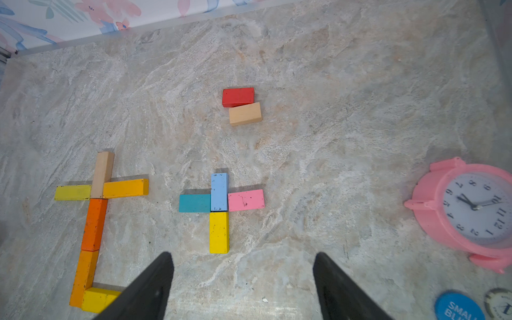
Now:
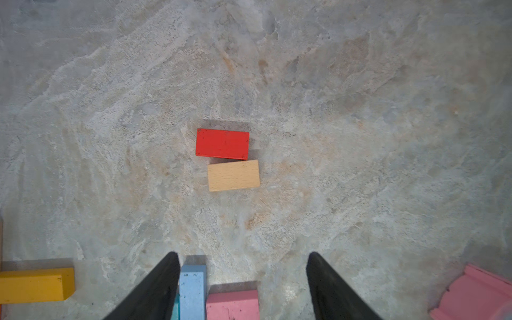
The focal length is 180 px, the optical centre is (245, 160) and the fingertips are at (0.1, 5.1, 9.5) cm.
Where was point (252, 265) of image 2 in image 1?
[259, 173]
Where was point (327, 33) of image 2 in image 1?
[301, 30]
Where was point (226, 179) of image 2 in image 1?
[240, 115]
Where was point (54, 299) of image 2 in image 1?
[138, 194]
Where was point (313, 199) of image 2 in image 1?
[299, 126]
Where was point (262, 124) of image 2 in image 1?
[263, 85]
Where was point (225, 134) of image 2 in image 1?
[239, 90]
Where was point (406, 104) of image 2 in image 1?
[360, 60]
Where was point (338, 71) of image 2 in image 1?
[310, 48]
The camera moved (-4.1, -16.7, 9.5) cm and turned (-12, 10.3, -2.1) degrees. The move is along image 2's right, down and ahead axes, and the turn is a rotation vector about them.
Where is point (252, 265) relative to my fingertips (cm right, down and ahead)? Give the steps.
In image 1: (259, 173)
Lens distortion: small
Corrected for the turn = (259, 173) rotated by (12, -10.3, 2.1) degrees = (227, 135)
Shift in y = 135 - 265 = -130 px
Pixels from centre = 135 - 160 = -25 px
Depth = (focal length · move down - pixels from centre · move ahead) / shift = (180 · (-16.7) - (-25) · 9.5) / (-130) = (-3006 - (-237.5)) / (-130) = -2768.5 / (-130) = 21.3 cm
Right of the camera ≈ 0.9 cm
Down from the camera ≈ 11.6 cm
From the fingertips = (right, down, depth) - fingertips = (0.9, 11.6, 21.3) - (0.1, 5.1, 9.5) = (0.8, 6.5, 11.8) cm
Between the fingers? no
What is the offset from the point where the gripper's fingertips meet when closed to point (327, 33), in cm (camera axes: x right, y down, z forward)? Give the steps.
In image 1: (301, 30)
Lens distortion: small, but non-square pixels can throw off triangulation
Depth by eye ≈ 22.4 cm
Right of the camera ≈ 10.4 cm
Down from the camera ≈ -14.8 cm
From the fingertips = (right, down, depth) - fingertips = (10.4, -14.8, 22.4) - (0.1, 5.1, 9.5) = (10.3, -19.9, 12.9) cm
Between the fingers? no
